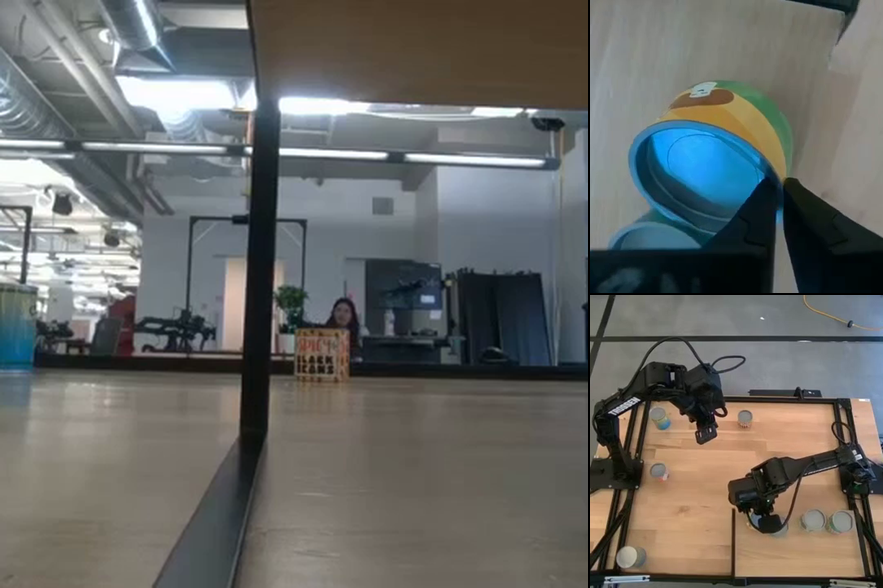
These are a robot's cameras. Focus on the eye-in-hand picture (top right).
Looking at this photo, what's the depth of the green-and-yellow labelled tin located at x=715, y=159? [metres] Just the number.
0.110

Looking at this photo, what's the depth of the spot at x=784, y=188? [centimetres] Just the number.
9.4

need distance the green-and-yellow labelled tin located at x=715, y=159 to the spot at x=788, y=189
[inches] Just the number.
1.3

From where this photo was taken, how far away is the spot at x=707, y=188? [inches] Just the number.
4.7

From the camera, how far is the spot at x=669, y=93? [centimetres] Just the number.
14.6

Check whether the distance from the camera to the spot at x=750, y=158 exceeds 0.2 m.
no

